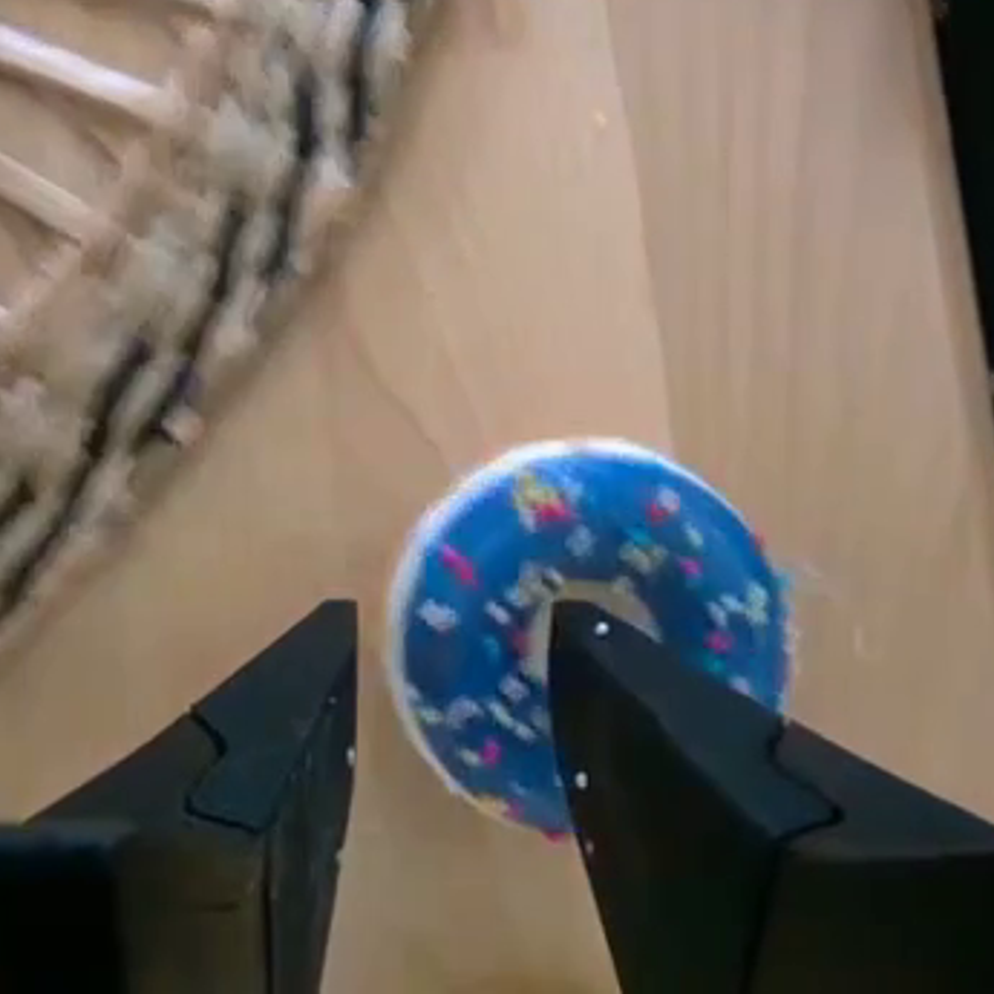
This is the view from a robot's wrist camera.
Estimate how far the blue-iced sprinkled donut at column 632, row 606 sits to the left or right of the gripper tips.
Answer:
right by 0.8in
